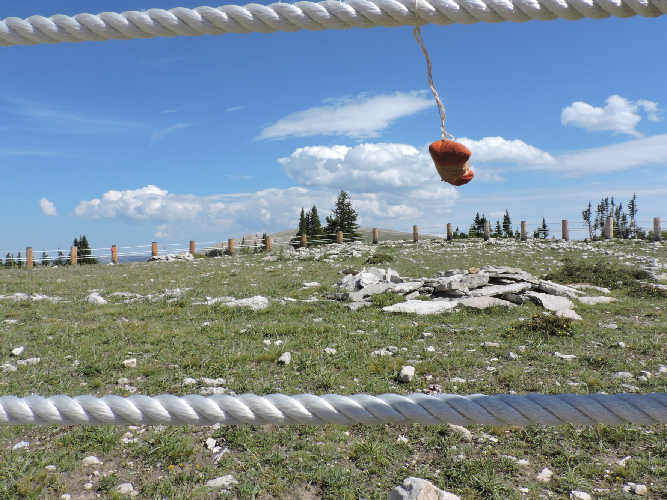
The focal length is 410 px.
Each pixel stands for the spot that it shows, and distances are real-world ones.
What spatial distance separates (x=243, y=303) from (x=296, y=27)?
6973 millimetres

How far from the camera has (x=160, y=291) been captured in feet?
34.0

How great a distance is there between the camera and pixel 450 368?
484 centimetres

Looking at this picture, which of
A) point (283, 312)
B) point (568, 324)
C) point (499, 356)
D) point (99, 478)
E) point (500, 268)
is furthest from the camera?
point (500, 268)

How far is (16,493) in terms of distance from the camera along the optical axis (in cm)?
293

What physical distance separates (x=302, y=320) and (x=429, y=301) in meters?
2.52

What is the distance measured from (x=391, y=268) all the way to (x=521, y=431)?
37.4 ft

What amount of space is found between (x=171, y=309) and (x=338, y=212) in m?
32.0

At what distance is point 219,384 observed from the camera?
4495mm

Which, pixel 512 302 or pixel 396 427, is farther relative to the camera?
pixel 512 302

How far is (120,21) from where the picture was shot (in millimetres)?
1722

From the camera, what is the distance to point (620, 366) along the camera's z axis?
4.83 metres

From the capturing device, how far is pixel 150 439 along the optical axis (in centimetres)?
352

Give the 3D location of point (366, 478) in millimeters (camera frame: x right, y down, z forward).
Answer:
(239, 1637, 2994)

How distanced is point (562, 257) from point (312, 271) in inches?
411

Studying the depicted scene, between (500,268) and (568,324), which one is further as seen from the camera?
(500,268)

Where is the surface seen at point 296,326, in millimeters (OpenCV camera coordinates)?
(-571, 1207, 6576)

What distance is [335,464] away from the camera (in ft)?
10.3

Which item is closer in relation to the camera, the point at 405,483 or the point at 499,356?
the point at 405,483

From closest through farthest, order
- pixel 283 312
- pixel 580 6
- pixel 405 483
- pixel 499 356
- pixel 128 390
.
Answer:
pixel 580 6, pixel 405 483, pixel 128 390, pixel 499 356, pixel 283 312

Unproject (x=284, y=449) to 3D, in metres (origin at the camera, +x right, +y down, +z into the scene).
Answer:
(-0.39, 1.59, 3.34)

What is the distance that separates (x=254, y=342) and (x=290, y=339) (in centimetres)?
50

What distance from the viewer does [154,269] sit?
16.7 meters
